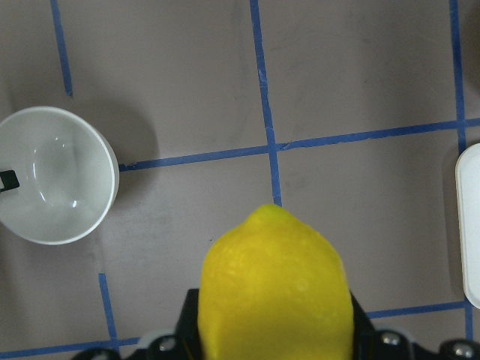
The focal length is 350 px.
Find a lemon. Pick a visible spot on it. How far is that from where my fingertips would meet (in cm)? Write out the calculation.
Where the fingertips would meet: at (267, 306), depth ~ 16.0 cm
Lemon: at (275, 300), depth ~ 11.9 cm
Forward = object depth - fingertip depth = 11.9 - 16.0 = -4.1 cm
Right of the fingertips ~ 0.0 cm
Down from the fingertips ~ -1.7 cm
Total distance = sqrt(forward**2 + right**2 + down**2) = sqrt((-4.1)**2 + 0.0**2 + (-1.7)**2) = 4.4 cm
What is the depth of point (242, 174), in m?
0.444
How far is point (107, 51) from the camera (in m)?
0.427
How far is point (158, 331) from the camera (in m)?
0.472
